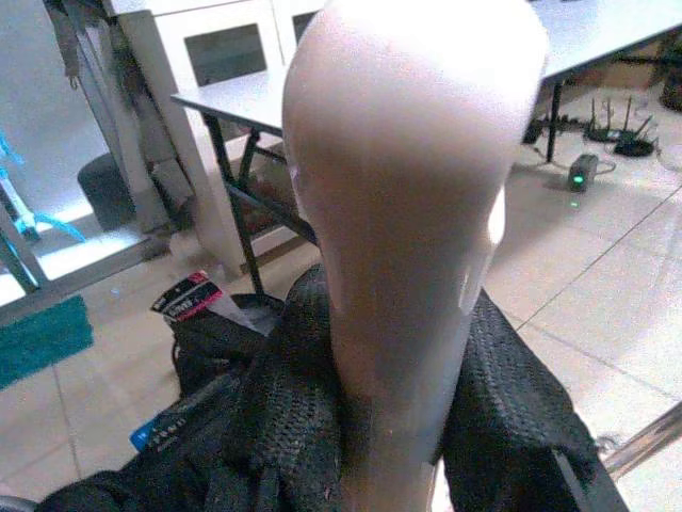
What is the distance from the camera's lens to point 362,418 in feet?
0.211

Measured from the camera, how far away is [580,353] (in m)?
1.003

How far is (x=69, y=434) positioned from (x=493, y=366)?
124.2 cm

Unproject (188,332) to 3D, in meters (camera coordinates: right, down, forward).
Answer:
(-0.313, 0.149, 0.870)

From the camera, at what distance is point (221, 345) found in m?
0.841

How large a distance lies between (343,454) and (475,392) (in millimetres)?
23

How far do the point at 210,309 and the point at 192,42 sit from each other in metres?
0.731

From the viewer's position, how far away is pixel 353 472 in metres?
0.068

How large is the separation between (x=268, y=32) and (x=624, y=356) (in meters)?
1.239

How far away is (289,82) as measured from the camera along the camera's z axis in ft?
0.217

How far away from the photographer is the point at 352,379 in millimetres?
63

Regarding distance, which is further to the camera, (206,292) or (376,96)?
(206,292)

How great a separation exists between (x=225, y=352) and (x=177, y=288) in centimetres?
16.1

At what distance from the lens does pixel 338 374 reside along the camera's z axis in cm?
6.5

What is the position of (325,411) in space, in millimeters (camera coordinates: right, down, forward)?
(-3, 22, 62)

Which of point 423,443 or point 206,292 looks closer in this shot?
point 423,443

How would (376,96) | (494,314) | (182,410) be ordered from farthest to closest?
(182,410)
(494,314)
(376,96)

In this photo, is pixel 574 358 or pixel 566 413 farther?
pixel 574 358

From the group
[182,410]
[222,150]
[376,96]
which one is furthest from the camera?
[222,150]

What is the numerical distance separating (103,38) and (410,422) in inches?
62.11

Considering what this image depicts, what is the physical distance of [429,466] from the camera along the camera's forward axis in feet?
0.232

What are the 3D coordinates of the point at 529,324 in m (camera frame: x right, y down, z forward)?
(0.463, 0.169, 1.100)

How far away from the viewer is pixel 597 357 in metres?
0.988
